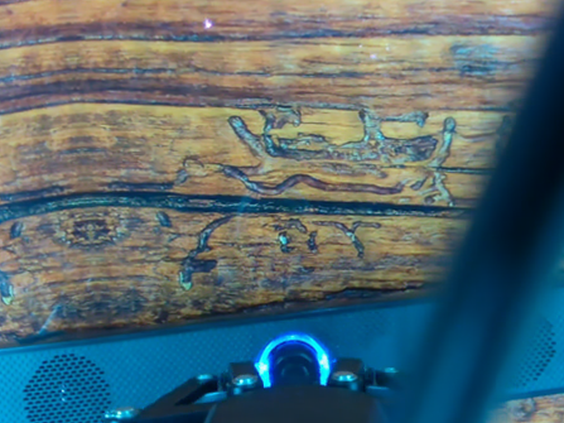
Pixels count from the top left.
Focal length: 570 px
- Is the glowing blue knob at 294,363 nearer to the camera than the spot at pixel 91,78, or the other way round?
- The glowing blue knob at 294,363.
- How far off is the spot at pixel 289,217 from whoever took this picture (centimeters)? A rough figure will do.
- 34 cm.
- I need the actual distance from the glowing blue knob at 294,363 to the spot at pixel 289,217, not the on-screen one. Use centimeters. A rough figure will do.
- 9 cm.
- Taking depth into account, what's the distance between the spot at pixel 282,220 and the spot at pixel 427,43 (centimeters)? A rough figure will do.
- 14 cm.
